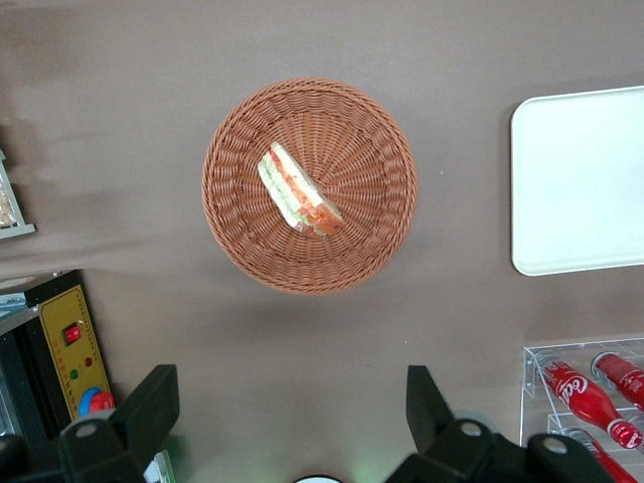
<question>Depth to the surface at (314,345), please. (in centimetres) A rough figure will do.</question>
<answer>~64 centimetres</answer>
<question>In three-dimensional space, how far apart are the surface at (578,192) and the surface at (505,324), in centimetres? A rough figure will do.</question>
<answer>~23 centimetres</answer>
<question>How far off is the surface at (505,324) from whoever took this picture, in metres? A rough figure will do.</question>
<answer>~0.63 metres</answer>
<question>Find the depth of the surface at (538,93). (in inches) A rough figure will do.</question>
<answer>~22 inches</answer>
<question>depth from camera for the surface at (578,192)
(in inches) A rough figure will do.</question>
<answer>~23 inches</answer>
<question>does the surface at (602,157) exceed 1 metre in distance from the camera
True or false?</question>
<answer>False</answer>
